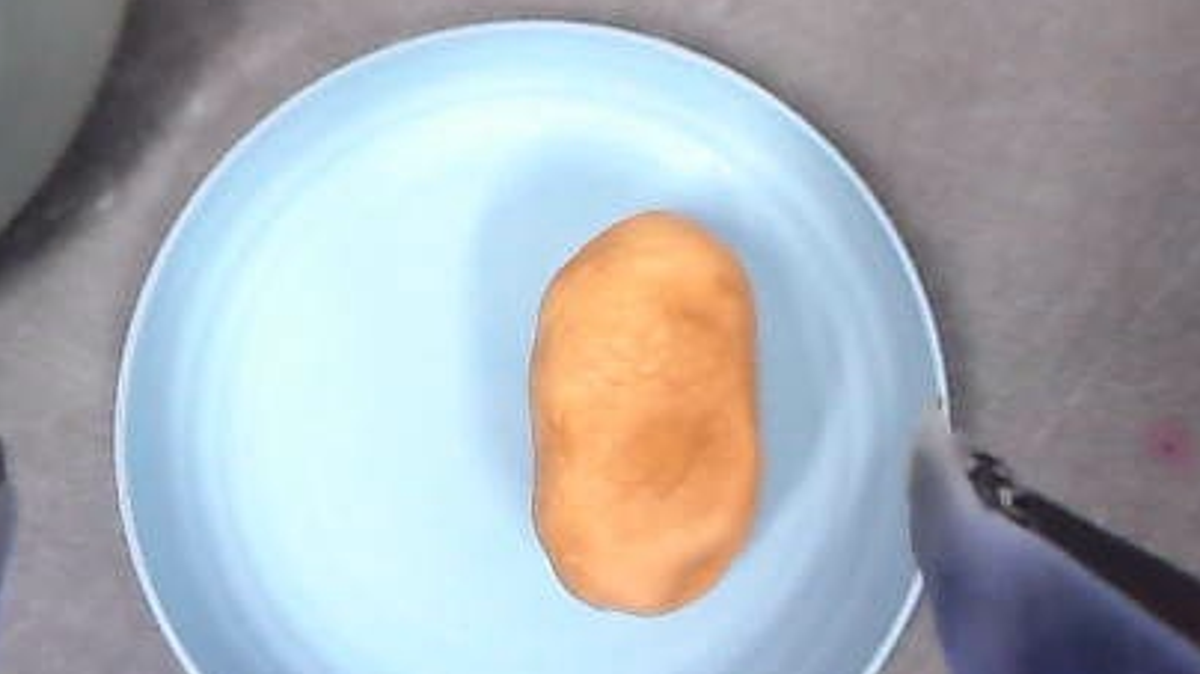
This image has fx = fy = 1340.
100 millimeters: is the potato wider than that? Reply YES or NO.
NO.
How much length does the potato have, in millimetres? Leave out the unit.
89
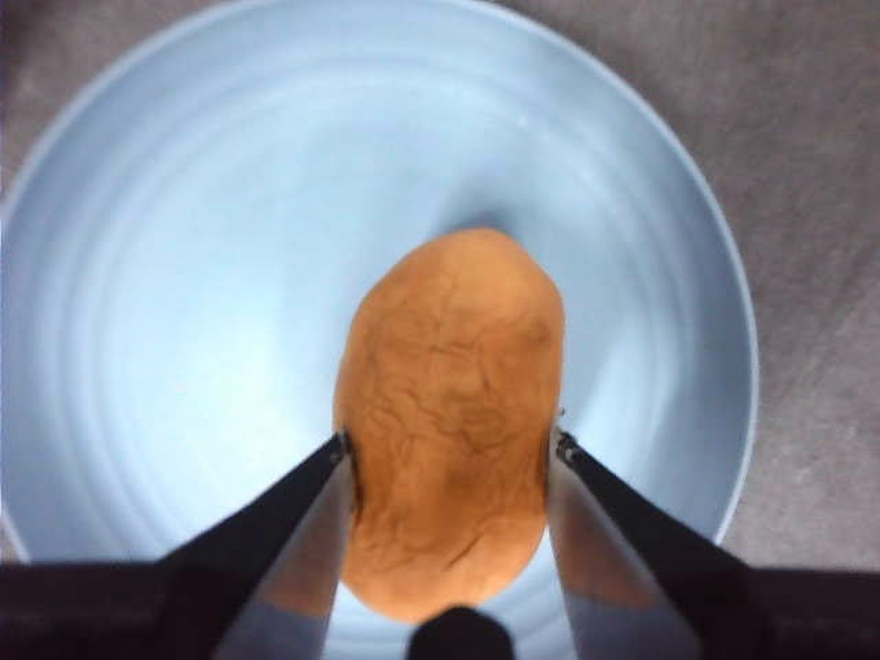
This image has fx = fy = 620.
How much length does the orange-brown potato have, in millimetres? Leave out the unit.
79
